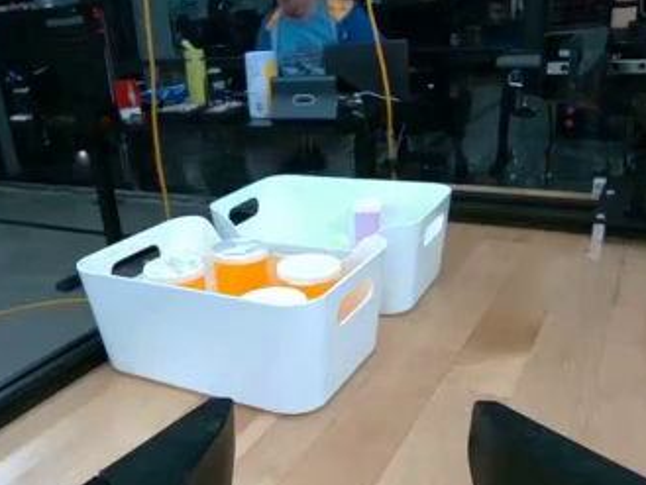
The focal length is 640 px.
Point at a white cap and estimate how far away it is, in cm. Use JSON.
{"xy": [303, 269], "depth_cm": 45.1}
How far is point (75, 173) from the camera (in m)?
4.81
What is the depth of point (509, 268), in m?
0.62
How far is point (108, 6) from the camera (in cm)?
227.3
